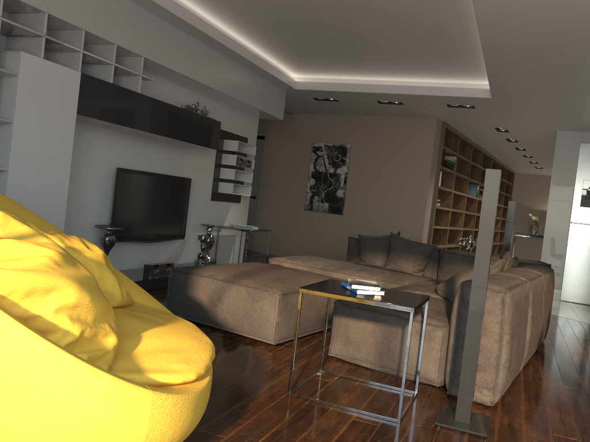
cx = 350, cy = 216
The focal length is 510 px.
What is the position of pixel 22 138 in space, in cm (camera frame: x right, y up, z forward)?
(-225, 53, 347)

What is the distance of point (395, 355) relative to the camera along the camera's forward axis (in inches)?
120

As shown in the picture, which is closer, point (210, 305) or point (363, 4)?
point (210, 305)

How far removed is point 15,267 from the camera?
145 cm

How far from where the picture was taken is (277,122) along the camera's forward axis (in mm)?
9015

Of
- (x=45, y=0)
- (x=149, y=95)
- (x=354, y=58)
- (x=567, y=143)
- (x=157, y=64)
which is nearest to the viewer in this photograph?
(x=45, y=0)

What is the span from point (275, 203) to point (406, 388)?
251 inches

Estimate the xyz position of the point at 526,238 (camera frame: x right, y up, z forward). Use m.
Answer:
(4.84, -0.62, 13.94)

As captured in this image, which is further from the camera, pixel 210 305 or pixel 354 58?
pixel 354 58

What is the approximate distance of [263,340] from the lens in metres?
3.43

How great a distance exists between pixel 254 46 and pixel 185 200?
192cm

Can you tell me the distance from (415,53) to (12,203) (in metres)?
4.10

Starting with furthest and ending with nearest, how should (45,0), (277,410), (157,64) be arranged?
(157,64) → (45,0) → (277,410)

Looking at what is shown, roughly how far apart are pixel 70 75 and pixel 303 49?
8.50 ft

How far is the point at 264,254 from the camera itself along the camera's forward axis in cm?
882

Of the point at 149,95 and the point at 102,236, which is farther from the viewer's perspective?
the point at 149,95

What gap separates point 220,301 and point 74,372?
7.62 ft

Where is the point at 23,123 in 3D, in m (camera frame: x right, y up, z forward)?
(-2.24, 0.63, 3.47)

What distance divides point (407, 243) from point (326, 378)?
2376 mm

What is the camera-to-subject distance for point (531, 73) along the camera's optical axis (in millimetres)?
4930

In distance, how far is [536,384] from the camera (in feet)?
10.8

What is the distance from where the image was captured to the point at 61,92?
12.2 feet

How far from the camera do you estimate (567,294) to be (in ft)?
24.4
